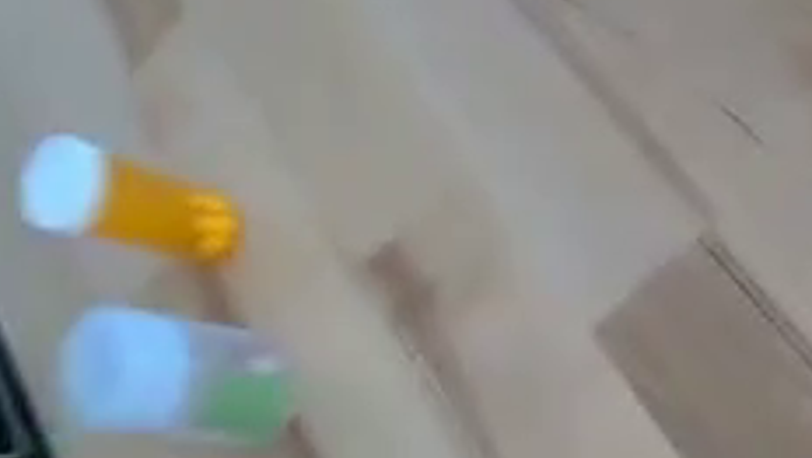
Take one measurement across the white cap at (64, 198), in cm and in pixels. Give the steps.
Actual size ≈ 2.7 cm
Edges: (64, 138), (64, 232)
Size in the image = 232 - 138 = 94 px
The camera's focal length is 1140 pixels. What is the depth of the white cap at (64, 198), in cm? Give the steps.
Depth = focal length × actual size / size in the image = 1140 × 2.7 / 94 = 32.7 cm
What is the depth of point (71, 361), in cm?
29.9
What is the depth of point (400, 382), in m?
0.315
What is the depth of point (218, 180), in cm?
36.3
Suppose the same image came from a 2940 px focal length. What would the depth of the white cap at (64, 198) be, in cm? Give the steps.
Depth = focal length × actual size / size in the image = 2940 × 2.7 / 94 = 84.4 cm
